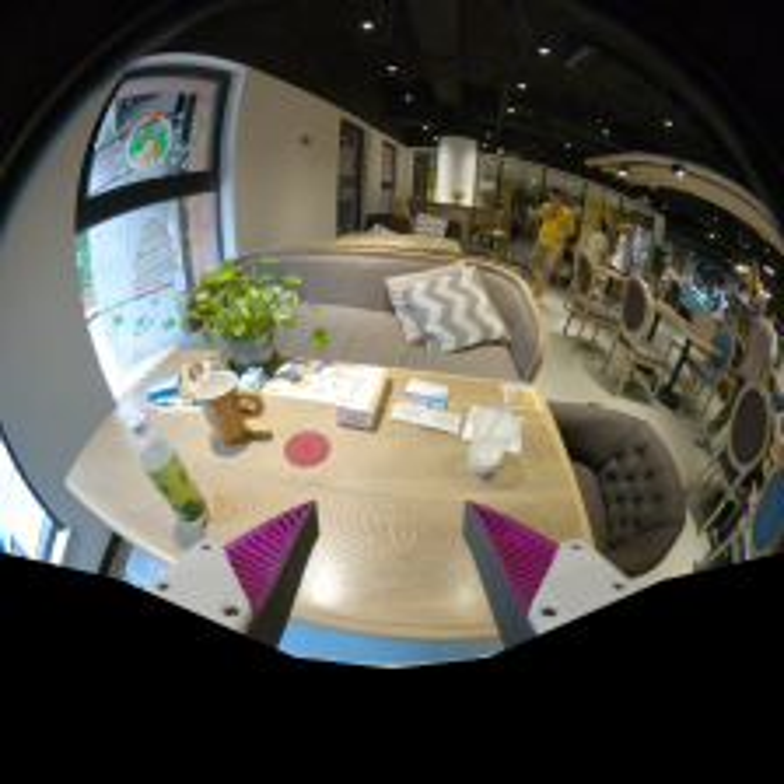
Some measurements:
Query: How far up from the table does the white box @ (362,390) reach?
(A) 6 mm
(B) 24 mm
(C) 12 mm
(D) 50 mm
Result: (D)
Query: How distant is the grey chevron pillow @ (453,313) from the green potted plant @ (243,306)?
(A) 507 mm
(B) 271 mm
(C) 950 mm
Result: (C)
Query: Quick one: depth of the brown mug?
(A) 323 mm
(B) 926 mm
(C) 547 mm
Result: (C)
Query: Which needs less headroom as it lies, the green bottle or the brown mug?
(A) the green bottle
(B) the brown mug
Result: (B)
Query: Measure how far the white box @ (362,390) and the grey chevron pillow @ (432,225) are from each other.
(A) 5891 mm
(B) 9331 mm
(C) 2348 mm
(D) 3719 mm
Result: (D)
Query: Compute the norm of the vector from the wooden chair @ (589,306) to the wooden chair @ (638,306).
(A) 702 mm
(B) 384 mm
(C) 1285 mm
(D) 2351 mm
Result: (A)
